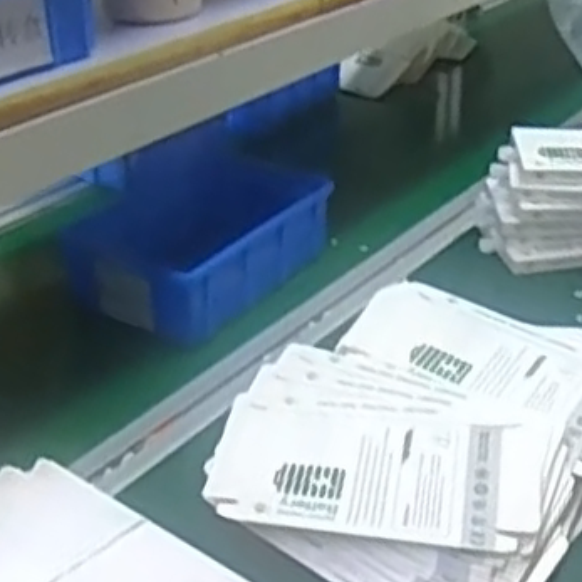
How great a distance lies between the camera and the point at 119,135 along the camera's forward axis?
561mm

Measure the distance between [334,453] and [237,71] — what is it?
23.5cm

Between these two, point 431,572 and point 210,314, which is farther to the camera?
point 210,314

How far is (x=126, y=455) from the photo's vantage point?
0.62m

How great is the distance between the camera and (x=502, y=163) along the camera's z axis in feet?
2.65

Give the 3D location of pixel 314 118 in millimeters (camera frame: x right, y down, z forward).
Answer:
(26, -192, 1113)

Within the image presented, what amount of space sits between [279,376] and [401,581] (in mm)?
143

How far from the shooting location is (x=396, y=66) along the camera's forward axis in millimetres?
1180

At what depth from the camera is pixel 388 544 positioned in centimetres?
52.6

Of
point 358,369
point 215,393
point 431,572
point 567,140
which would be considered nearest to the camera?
point 431,572

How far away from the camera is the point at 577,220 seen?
0.78m

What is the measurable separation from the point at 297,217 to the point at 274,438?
0.836ft

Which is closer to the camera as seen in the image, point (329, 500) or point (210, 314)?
point (329, 500)

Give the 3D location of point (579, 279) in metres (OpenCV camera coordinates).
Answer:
(0.219, -0.010, 0.778)

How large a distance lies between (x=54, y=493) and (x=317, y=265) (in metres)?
0.40

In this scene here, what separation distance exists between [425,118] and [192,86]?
2.981 feet

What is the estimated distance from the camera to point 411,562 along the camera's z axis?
52.2cm

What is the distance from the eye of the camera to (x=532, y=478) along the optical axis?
53.0cm

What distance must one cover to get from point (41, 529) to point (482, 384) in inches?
10.83

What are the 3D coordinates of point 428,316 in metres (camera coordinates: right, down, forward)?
(0.086, 0.015, 0.642)

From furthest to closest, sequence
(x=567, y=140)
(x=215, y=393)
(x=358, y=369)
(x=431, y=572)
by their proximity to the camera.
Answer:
(x=567, y=140) → (x=215, y=393) → (x=358, y=369) → (x=431, y=572)

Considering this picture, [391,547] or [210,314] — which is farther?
[210,314]

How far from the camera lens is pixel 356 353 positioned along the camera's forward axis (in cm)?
62.0
